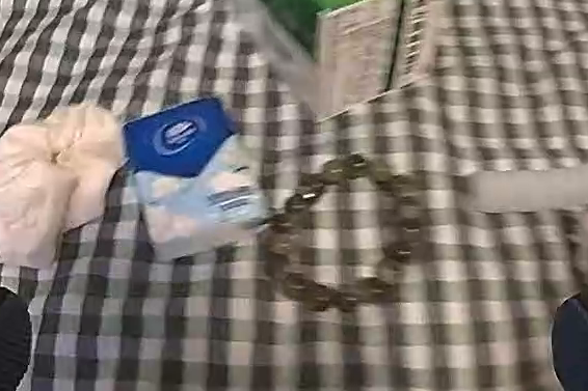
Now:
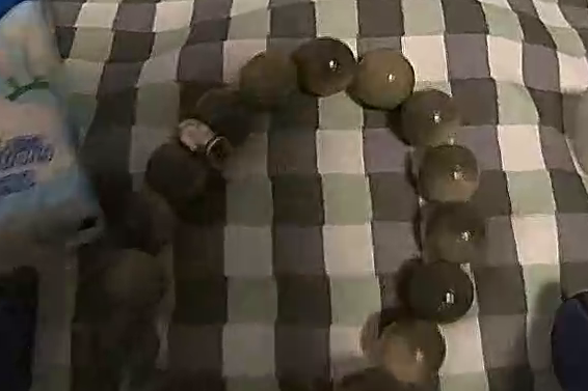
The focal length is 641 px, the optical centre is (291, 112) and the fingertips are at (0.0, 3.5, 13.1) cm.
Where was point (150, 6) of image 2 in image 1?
[277, 138]
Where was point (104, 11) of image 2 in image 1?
[256, 140]
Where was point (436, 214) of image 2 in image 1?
[403, 223]
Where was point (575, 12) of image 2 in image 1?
[477, 140]
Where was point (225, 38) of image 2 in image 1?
[314, 153]
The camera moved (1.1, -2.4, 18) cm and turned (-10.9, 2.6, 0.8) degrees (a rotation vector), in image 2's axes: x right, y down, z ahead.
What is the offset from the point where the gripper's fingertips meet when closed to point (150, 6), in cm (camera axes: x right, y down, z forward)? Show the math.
Match in image 1: (277, 138)
Lens distortion: small
Without the rotation = (277, 138) rotated by (10.9, -2.6, -0.8) degrees = (247, 16)
Disparity in x = 247 - 150 = 97 px
Pixels from centre = 247 - 291 = -44 px
Depth = (focal length * move right - pixels from centre * move ahead) / disparity = (641 * 1.1 - (-44) * 18) / 97 = (705.1 - (-792)) / 97 = 1497.1 / 97 = 15.4 cm
Right of the camera = (x - centre x) * depth / focal length = (150 - 291) * 15.4 / 641 = -3.4 cm
Down from the camera = (y - centre y) * depth / focal length = (6 - 112) * 15.4 / 641 = -2.5 cm
From the fingertips = (right, down, depth) - fingertips = (-3.4, -2.5, 15.4) - (0.0, 3.5, 13.1) = (-3.4, -6.0, 2.3) cm
Between the fingers? no
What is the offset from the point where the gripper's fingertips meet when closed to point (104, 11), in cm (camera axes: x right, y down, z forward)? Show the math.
Match in image 1: (256, 140)
Lens distortion: small
Without the rotation = (256, 140) rotated by (10.9, -2.6, -0.8) degrees = (226, 18)
Disparity in x = 226 - 104 = 122 px
Pixels from centre = 226 - 291 = -65 px
Depth = (focal length * move right - pixels from centre * move ahead) / disparity = (641 * 1.1 - (-65) * 18) / 122 = (705.1 - (-1170)) / 122 = 1875.1 / 122 = 15.4 cm
Right of the camera ≈ -4.7 cm
Down from the camera ≈ -2.5 cm
From the fingertips = (right, down, depth) - fingertips = (-4.7, -2.5, 15.4) - (0.0, 3.5, 13.1) = (-4.7, -6.0, 2.3) cm
Between the fingers? no
